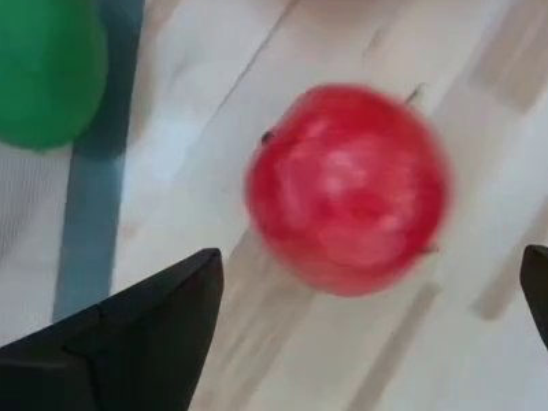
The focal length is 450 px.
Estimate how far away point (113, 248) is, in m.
0.210
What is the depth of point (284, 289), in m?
0.218
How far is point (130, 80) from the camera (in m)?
0.211
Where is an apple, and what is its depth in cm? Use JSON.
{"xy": [345, 189], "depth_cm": 14.2}
